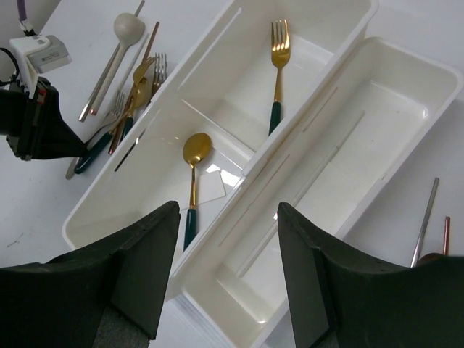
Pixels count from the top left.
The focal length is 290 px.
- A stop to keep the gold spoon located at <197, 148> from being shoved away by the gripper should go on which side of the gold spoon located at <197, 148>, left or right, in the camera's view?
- Left.
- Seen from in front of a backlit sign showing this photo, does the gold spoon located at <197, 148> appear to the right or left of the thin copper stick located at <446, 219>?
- Left.
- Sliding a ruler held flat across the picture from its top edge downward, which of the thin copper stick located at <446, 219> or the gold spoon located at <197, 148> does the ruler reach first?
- The gold spoon.
